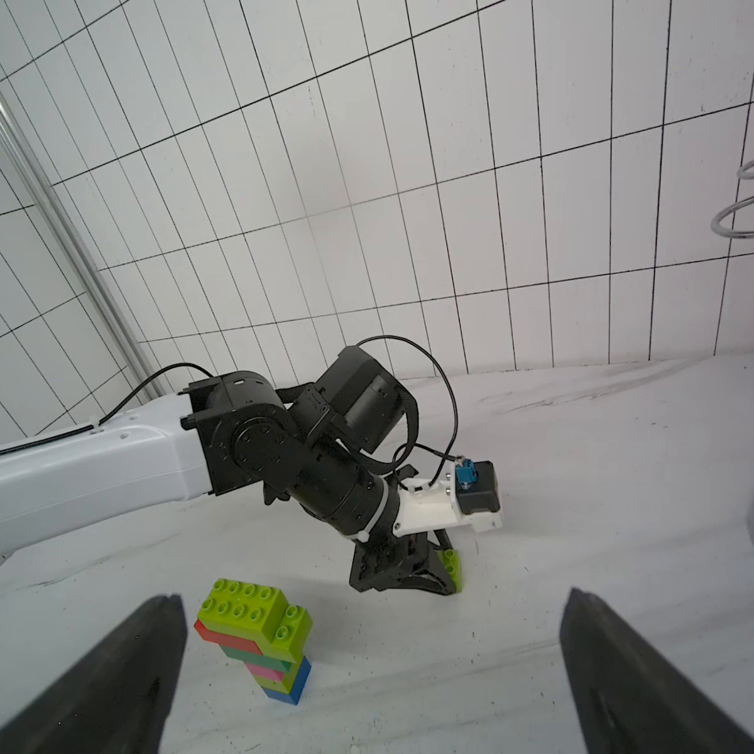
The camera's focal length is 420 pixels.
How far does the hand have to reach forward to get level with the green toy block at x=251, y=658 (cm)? 15.0
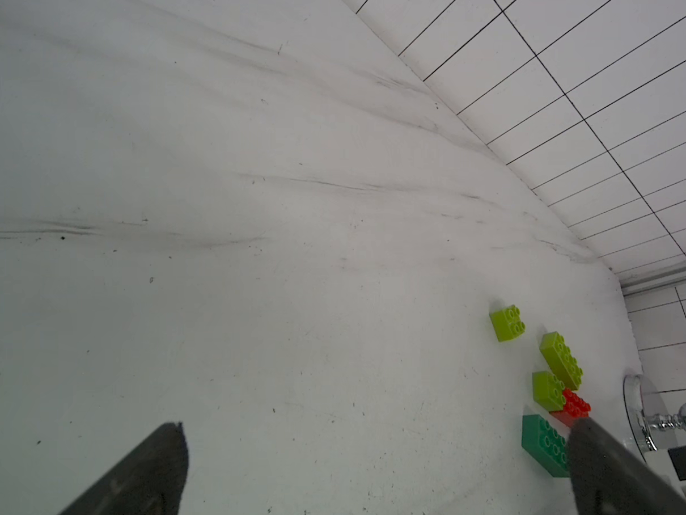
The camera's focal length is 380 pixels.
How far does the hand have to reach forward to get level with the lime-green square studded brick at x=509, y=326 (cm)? 27.0
